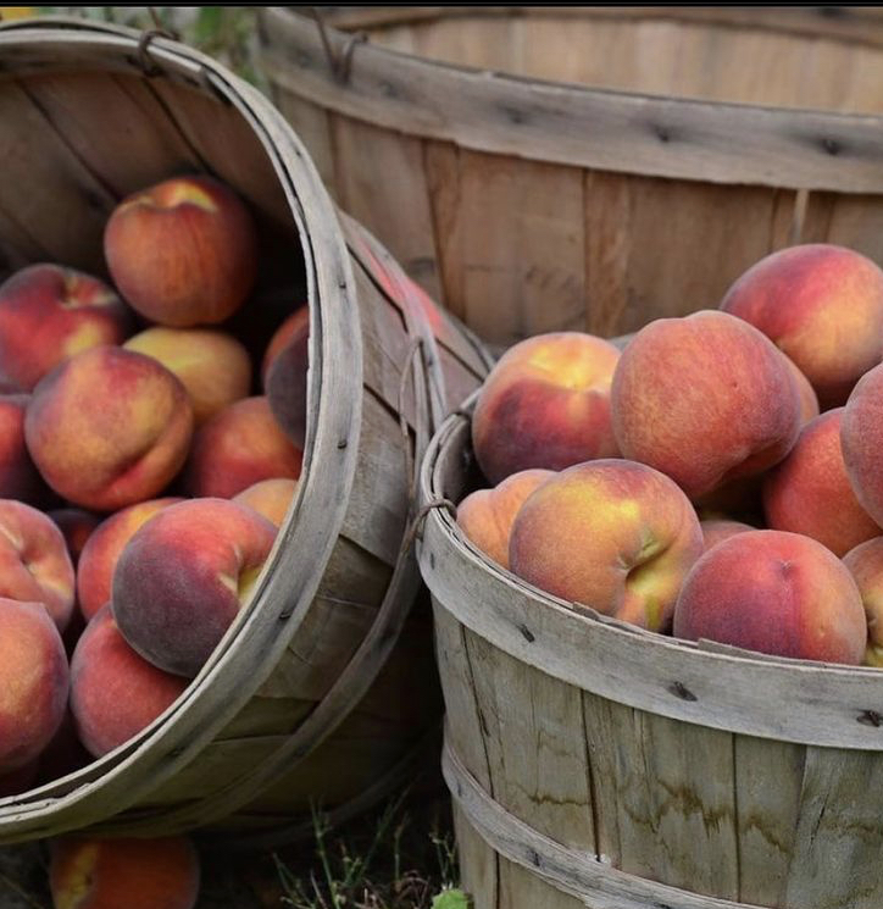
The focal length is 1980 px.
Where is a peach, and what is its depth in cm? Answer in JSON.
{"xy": [704, 400], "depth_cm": 73.4}
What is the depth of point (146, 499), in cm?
90.2
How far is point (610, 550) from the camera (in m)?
0.700
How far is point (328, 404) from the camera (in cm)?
77.0
